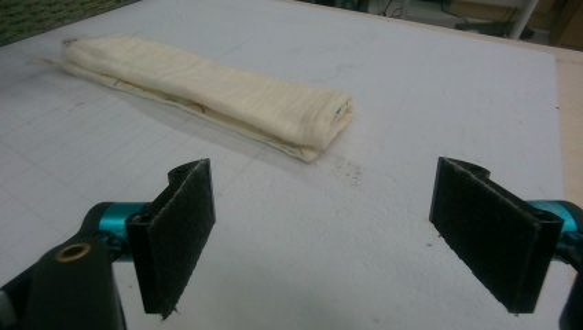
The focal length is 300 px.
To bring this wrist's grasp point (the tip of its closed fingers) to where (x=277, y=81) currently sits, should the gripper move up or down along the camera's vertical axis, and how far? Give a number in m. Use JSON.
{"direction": "up", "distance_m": 0.081}

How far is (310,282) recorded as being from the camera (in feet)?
0.512

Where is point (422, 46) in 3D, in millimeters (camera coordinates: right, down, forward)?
(158, -142, 356)

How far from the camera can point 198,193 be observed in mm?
92

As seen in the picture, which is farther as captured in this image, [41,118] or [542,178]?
[41,118]

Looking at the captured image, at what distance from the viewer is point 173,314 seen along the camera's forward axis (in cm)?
14.5

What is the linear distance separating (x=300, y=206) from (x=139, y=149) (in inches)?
5.34

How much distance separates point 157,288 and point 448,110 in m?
0.271

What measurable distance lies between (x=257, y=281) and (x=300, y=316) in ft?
0.093

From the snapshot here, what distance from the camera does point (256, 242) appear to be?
17.3 cm

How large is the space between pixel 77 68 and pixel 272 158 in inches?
9.80

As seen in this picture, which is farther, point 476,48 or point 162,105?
point 476,48

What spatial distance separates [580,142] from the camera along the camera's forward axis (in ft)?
0.768

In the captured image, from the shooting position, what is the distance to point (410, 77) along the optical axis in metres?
0.305

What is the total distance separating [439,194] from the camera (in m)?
0.097

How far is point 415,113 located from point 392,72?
7.4 centimetres

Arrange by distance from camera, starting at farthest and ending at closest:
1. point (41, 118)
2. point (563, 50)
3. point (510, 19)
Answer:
point (510, 19) → point (563, 50) → point (41, 118)

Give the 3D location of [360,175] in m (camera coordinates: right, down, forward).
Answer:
(0.049, 0.008, 0.210)

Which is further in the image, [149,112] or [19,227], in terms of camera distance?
[149,112]

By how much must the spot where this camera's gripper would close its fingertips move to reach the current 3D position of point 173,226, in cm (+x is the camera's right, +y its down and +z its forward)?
(-3.8, 0.9, -3.8)

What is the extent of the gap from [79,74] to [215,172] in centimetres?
21.8

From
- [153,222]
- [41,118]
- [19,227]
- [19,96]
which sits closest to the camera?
[153,222]

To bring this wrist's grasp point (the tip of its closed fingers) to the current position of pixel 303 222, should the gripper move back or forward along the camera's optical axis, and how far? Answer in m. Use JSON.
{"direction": "forward", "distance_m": 0.071}

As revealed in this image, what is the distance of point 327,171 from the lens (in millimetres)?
213

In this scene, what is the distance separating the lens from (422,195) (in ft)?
0.644

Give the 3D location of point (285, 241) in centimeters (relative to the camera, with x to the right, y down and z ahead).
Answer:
(-0.3, 4.5, 17.4)

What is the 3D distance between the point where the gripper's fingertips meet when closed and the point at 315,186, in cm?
9.2
